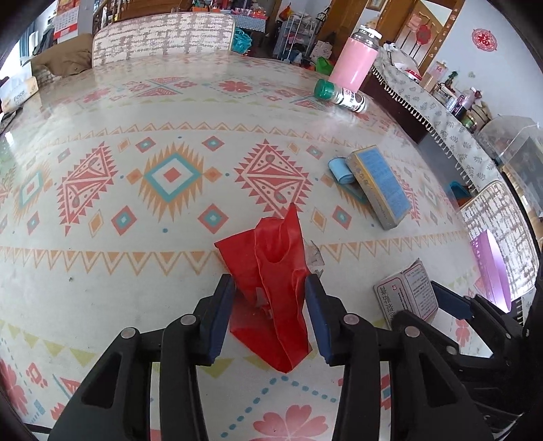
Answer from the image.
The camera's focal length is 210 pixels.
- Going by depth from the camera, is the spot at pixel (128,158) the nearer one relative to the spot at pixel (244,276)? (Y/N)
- N
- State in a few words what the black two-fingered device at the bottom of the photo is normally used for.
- Gripping and picking up objects
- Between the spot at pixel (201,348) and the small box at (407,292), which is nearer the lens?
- The spot at pixel (201,348)
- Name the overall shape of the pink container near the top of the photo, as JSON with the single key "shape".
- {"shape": "cylinder"}
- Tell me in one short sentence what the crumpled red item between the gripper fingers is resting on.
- The crumpled red item is resting on a patterned tablecloth.
